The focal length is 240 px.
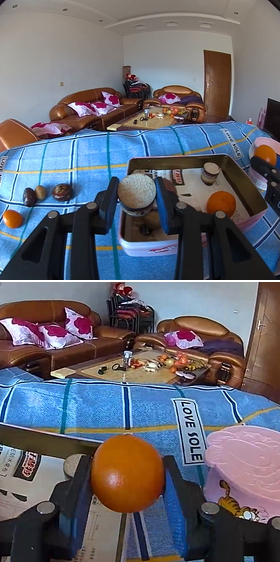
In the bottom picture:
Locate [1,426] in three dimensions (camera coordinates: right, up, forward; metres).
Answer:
(-0.147, -0.007, 0.224)

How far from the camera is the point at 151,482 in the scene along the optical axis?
10.4 cm

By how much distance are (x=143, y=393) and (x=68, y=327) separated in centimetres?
271.4

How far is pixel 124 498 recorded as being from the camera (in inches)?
3.96

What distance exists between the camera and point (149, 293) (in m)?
3.805

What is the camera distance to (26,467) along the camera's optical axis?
233 mm

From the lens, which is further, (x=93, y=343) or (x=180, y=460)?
(x=93, y=343)

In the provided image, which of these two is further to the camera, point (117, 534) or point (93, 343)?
point (93, 343)

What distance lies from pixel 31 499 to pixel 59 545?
0.158 meters

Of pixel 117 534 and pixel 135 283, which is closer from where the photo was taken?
pixel 117 534

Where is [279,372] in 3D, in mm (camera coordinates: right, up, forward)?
(2449, 803, 3582)

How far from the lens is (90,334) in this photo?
288.0 cm

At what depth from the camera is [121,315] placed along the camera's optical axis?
3.526m

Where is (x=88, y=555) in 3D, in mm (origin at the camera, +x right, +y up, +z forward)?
(-38, -105, 163)

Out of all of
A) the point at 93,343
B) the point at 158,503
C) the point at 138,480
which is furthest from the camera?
the point at 93,343

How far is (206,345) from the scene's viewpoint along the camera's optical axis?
3.130 meters

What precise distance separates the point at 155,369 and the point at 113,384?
147.2cm

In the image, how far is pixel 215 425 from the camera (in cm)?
30.7

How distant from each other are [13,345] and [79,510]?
7.130ft

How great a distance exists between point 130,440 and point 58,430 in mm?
183

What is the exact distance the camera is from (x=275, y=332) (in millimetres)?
3360

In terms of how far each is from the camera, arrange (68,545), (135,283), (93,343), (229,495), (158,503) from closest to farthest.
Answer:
(68,545)
(229,495)
(158,503)
(93,343)
(135,283)

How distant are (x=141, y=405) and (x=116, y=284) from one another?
160.30 inches
